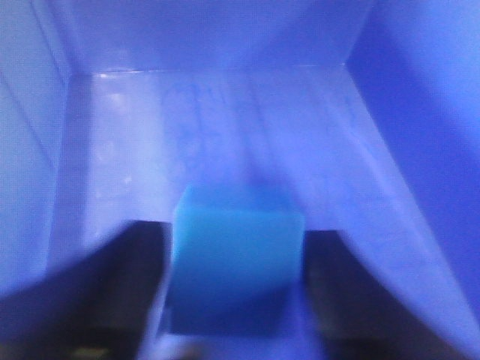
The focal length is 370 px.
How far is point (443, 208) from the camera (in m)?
0.287
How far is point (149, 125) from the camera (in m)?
0.348
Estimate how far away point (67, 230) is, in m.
0.280
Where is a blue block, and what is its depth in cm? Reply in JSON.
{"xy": [237, 236], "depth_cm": 9.7}
